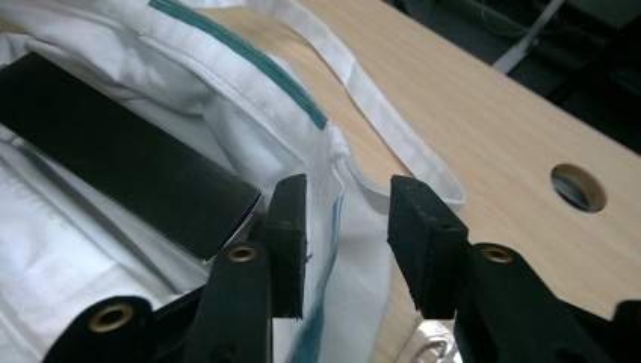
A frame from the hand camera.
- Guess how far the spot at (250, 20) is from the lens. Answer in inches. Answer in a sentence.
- The distance from the camera to the spot at (250, 20) is 13.7in.
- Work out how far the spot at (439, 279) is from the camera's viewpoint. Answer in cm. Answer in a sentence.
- The spot at (439, 279) has a depth from the camera of 7.6cm.
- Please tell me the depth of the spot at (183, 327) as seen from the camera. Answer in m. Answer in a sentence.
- Looking through the camera, the spot at (183, 327) is about 0.064m away.
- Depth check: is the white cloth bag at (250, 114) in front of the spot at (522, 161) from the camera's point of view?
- Yes.
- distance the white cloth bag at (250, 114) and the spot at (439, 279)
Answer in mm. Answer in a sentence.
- The direct distance between the white cloth bag at (250, 114) and the spot at (439, 279) works out to 145mm.
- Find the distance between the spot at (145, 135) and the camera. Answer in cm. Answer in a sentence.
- The range from the camera to the spot at (145, 135) is 19.1cm.
